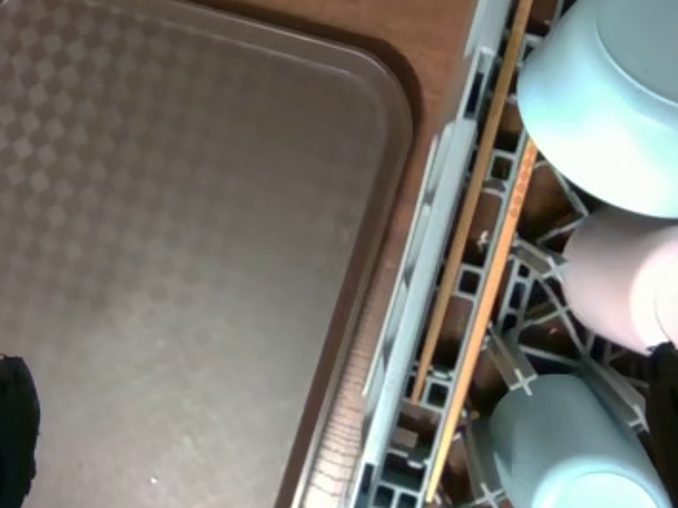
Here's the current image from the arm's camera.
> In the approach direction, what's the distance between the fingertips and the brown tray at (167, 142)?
Approximately 29.2 cm
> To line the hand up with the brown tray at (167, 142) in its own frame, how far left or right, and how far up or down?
10.4 cm left, 6.9 cm down
